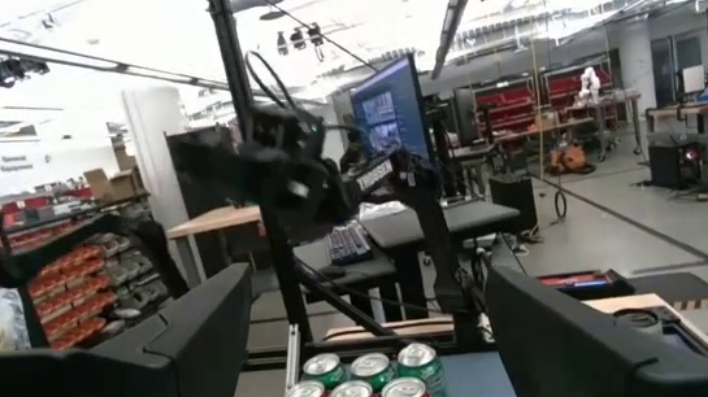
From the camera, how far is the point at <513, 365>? approximately 0.09 m
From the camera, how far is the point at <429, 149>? approximately 1.24 m
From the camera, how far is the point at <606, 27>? approximately 5.14 m
